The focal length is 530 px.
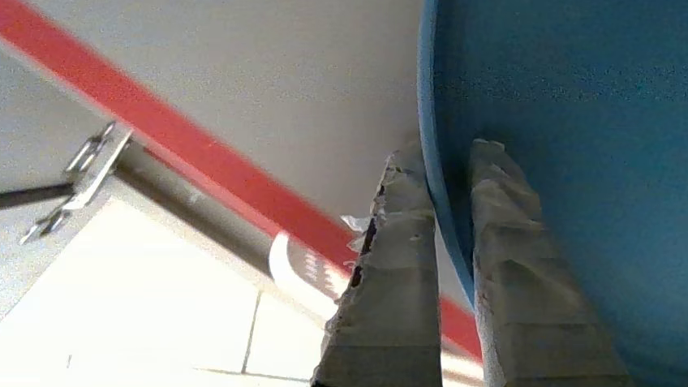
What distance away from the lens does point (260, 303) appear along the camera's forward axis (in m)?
0.61

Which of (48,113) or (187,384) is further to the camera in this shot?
(187,384)

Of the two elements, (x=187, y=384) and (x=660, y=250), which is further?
(x=187, y=384)

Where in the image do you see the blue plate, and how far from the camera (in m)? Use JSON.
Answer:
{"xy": [678, 138], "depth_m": 0.171}

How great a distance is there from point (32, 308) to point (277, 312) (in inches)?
9.95

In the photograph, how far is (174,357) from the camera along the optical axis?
61.2 centimetres

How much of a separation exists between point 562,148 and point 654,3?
54 mm

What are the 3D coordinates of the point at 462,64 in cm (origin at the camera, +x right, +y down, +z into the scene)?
(3.4, -3.7, 14.9)

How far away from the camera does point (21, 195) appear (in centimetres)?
33.8

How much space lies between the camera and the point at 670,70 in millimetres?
165

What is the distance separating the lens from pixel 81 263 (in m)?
0.59

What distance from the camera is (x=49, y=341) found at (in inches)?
23.53

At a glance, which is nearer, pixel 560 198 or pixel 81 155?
pixel 560 198

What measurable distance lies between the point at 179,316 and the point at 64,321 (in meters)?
0.12

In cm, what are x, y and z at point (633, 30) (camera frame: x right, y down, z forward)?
(9.3, -5.3, 15.9)

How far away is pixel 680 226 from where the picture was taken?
17.6 cm

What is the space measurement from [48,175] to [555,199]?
32.4 cm

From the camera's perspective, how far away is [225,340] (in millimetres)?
615
